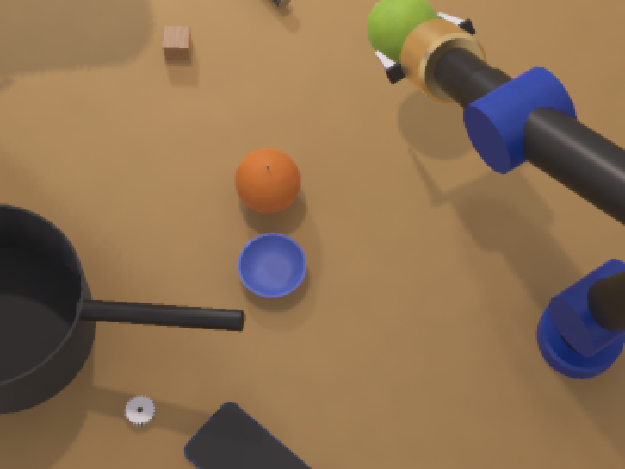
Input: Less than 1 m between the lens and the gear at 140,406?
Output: No
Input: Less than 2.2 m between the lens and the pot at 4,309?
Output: Yes
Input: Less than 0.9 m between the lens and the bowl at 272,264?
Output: No
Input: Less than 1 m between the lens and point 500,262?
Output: No
